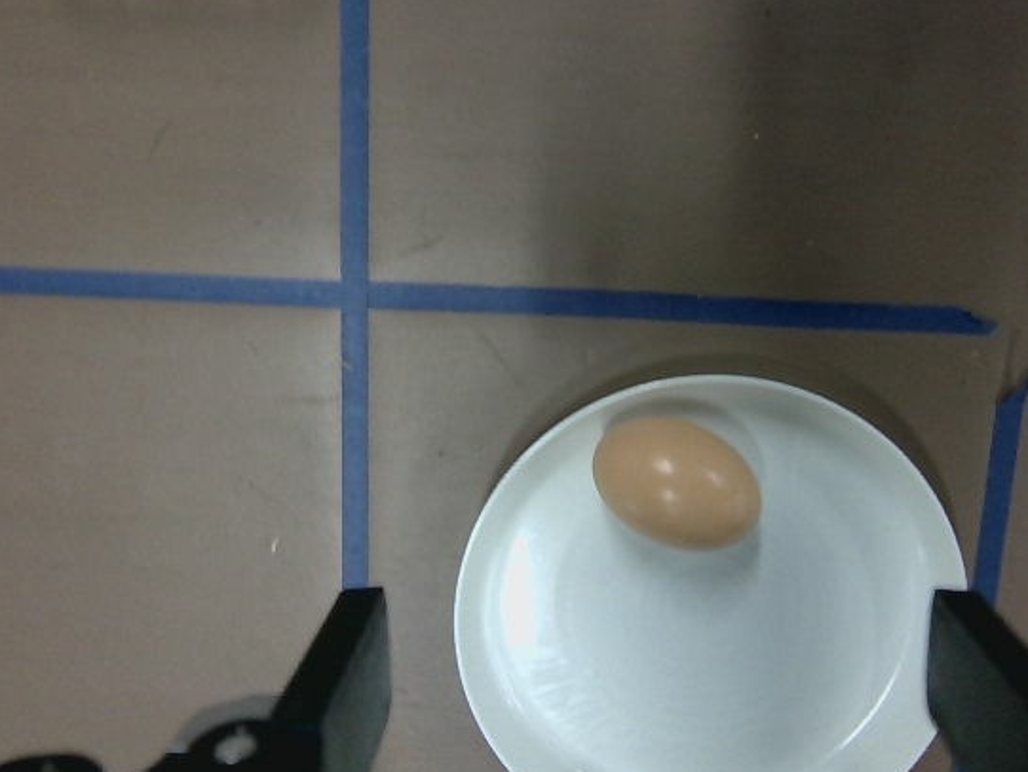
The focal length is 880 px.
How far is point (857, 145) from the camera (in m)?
0.302
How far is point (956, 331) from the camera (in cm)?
31.2
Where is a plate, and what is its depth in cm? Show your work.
Pixel: (580, 666)
Endpoints: (458, 577), (964, 577)
Apparent size = 964 - 458 = 506 px
Actual size ≈ 17.9 cm
Distance from the camera = focal length * actual size / apparent size = 880 * 17.9 / 506 = 31.1 cm
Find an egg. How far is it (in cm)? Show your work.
Pixel: (675, 480)
Endpoints: (598, 443), (756, 522)
Apparent size = sqrt((756 - 598)^2 + (522 - 443)^2) = 177 px
Actual size ≈ 6.2 cm
Distance from the camera = focal length * actual size / apparent size = 880 * 6.2 / 177 = 30.8 cm
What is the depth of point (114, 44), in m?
0.302
